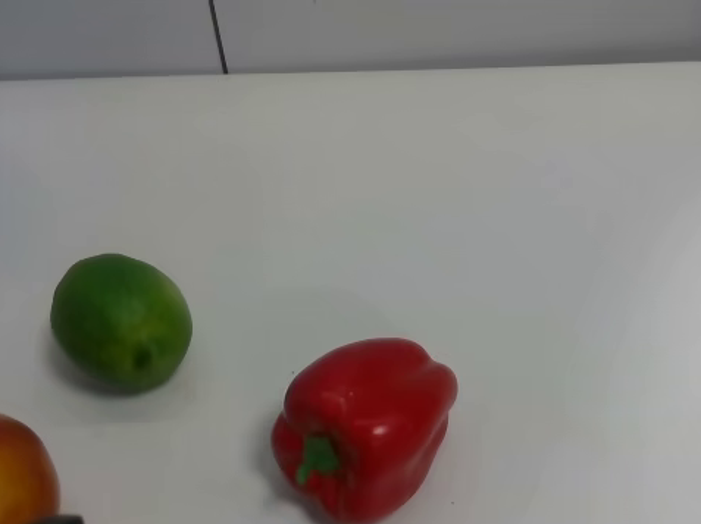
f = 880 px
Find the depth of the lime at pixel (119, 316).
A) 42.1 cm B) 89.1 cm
A
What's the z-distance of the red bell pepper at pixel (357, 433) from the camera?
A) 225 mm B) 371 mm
B
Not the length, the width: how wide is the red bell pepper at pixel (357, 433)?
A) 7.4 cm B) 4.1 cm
A
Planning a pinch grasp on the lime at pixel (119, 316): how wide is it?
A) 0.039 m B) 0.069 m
B
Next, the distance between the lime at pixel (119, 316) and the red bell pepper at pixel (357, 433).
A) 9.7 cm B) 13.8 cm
B
